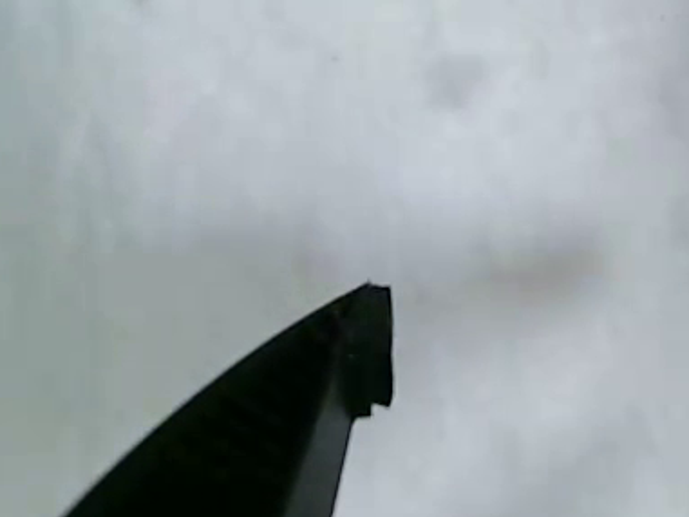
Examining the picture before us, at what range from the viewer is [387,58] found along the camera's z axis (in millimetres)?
171

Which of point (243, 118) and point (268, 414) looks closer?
point (268, 414)

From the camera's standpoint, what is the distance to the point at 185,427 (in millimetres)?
104

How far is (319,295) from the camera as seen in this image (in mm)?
172

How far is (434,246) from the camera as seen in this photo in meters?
0.167

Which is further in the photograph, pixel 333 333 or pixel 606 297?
pixel 606 297

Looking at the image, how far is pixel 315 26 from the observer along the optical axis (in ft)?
0.573

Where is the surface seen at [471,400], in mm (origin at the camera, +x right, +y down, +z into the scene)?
(25, 28, 164)

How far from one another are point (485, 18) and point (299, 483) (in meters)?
0.109

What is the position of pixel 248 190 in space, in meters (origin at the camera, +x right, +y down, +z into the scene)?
(-0.020, -0.014, 0.176)

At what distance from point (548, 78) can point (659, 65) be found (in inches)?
0.88

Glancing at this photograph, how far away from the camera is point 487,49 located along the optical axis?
0.166m

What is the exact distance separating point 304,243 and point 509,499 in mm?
66

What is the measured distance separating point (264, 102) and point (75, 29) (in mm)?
47

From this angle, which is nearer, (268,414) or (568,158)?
(268,414)

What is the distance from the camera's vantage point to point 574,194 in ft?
0.529

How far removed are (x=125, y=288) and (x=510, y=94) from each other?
9.1 cm

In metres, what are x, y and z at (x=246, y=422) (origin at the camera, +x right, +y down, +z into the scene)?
(-0.012, 0.020, 0.105)

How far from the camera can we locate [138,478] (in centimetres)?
9.5

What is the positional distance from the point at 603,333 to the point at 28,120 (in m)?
0.132

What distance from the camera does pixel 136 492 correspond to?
0.306 feet
